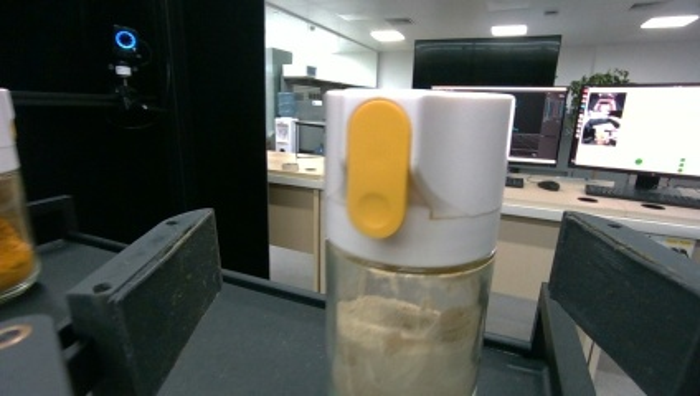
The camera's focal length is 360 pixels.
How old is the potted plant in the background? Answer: Can't tell from the photo.
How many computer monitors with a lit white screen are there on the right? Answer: There is one monitor with a lit white screen.
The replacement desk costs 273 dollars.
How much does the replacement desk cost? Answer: 273 dollars
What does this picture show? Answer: A clear jar of pale powder with a white lid and yellow tab stands between dark gripper jaws, with an office of desks and monitors behind it.
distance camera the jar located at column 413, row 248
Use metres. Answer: 0.10
